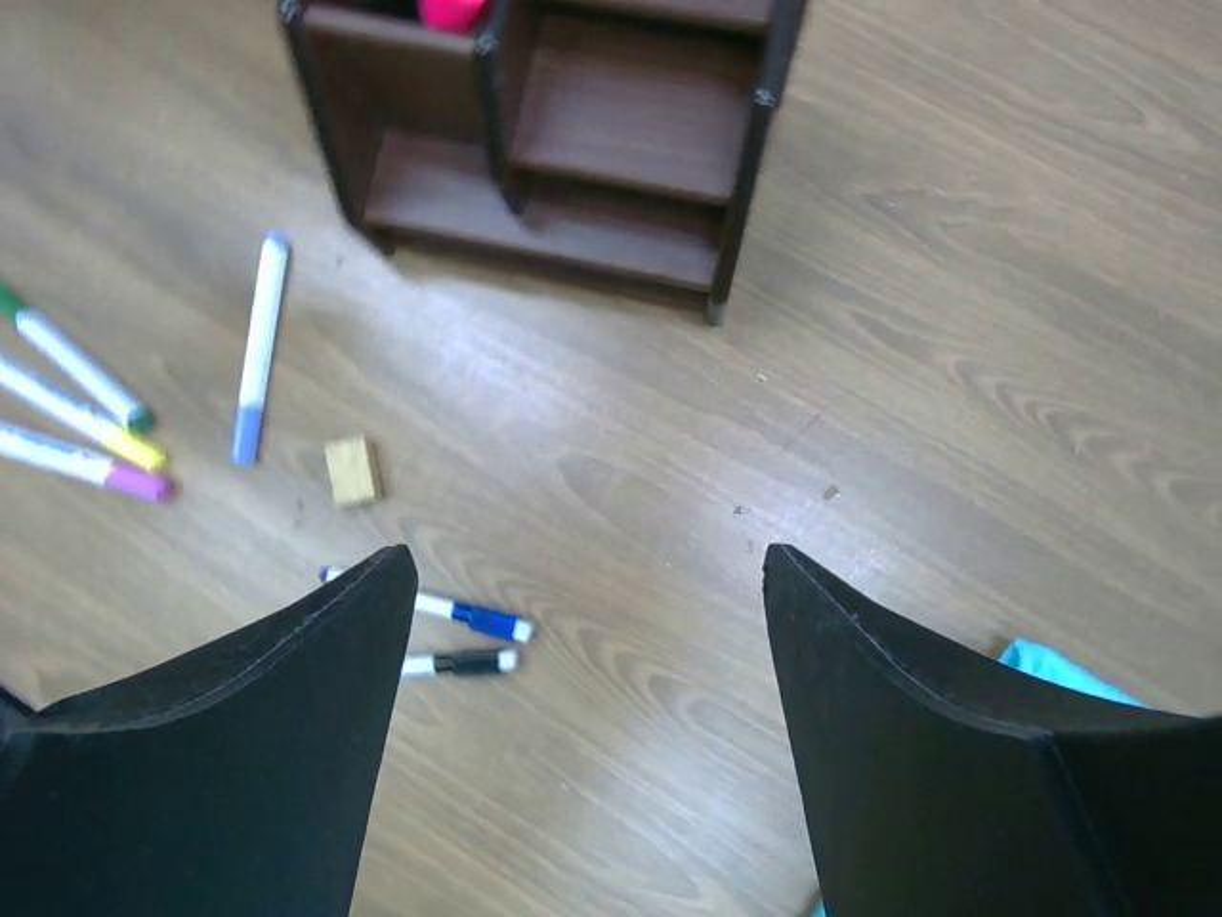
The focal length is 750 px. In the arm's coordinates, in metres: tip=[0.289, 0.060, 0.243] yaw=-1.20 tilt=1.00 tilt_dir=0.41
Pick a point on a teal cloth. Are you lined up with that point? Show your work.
Teal cloth: pixel (1024, 654)
Going straight down, the gripper lands at: (628, 560)
Gap right in the picture ≈ 0.182 m
Gap up in the picture ≈ -0.045 m
Picture right, in the arm's axes = (cos(yaw), sin(yaw)) = (cos(-1.20), sin(-1.20)) = (0.362, -0.932)
Picture up, in the arm's axes = (-sin(yaw), cos(yaw)) = (0.932, 0.362)
Move = gap right * picture right + gap up * picture up = 0.182 * (0.362, -0.932) + (-0.045) * (0.932, 0.362) = (0.024, -0.186) m
Goal = tip + move = (0.289, 0.060) + (0.024, -0.186) = (0.313, -0.126) m
Distance to move = sqrt(0.024^2 + (-0.186)^2) = 0.188 m
Lined up (within 0.02 m)? 0.188 >= 0.02, so no
